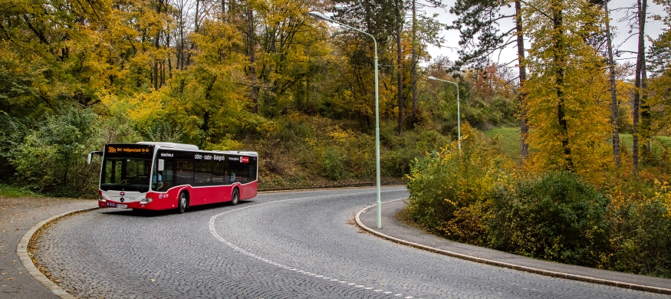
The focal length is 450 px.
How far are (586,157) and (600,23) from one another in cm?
553

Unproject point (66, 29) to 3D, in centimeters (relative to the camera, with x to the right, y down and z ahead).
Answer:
(-1381, -616, 2305)

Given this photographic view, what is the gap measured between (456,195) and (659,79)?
36.6 feet

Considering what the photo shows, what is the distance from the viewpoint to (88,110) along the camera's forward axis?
22.0 meters

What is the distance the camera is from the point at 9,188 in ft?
69.8

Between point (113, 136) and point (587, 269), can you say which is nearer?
point (587, 269)

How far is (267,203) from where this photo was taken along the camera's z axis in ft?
75.5

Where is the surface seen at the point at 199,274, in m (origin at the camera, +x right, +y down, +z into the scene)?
(-2.58, 2.37, 8.55)

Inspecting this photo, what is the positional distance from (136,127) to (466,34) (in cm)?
2052

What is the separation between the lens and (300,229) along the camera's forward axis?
15.0 meters

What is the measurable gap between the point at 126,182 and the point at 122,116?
1135 cm

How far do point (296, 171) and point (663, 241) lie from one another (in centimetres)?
2601

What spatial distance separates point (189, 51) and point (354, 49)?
14.4 metres

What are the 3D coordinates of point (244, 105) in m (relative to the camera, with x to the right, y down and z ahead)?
(-6.90, -3.33, 33.97)

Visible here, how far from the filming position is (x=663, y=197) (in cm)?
1120

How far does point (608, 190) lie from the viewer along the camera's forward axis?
13.0 meters

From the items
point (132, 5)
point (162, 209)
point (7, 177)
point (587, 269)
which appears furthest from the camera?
point (132, 5)

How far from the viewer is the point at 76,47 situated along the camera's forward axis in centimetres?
2666

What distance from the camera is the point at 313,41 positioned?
38.6m

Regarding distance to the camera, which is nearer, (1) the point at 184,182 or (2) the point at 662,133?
(1) the point at 184,182

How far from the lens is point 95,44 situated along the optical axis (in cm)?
2944

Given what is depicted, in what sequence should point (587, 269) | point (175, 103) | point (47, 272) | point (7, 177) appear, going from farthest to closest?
1. point (175, 103)
2. point (7, 177)
3. point (587, 269)
4. point (47, 272)

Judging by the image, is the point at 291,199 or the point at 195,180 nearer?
the point at 195,180
